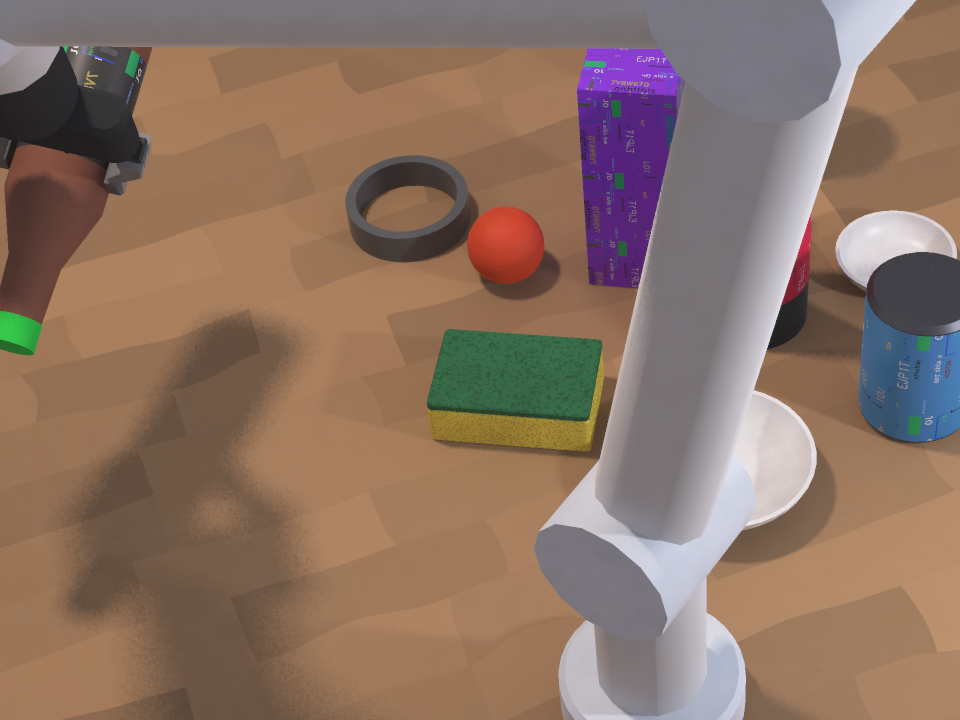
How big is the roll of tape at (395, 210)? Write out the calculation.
True span ≈ 8.9 cm
Edge pixels: (348, 217), (468, 200)
Span in pixels = √((468 - 348)² + (217 - 200)²) = 121 px
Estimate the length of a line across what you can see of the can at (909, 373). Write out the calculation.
True span ≈ 12.5 cm
Edge pixels: (909, 253), (909, 441)
Span in pixels = 441 - 253 = 188 px
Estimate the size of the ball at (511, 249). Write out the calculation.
True span ≈ 5.4 cm
Edge pixels: (479, 217), (532, 271)
Span in pixels = √((532 - 479)² + (271 - 217)²) = 76 px
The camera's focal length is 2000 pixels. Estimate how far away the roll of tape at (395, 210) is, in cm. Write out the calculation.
Depth = focal length · true span / span in pixels = 2000 · 8.9 / 121 = 147.1 cm
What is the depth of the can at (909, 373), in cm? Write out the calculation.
Depth = focal length · true span / span in pixels = 2000 · 12.5 / 188 = 133.0 cm
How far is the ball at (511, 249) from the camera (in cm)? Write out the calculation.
Depth = focal length · true span / span in pixels = 2000 · 5.4 / 76 = 142.1 cm
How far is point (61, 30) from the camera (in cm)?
90.3
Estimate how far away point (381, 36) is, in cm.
82.6
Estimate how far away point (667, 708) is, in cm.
114.8
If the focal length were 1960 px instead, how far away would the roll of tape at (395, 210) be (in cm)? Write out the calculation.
Depth = focal length · true span / span in pixels = 1960 · 8.9 / 121 = 144.2 cm
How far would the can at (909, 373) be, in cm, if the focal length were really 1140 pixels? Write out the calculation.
Depth = focal length · true span / span in pixels = 1140 · 12.5 / 188 = 75.8 cm
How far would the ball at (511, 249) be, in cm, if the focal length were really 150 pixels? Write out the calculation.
Depth = focal length · true span / span in pixels = 150 · 5.4 / 76 = 10.7 cm
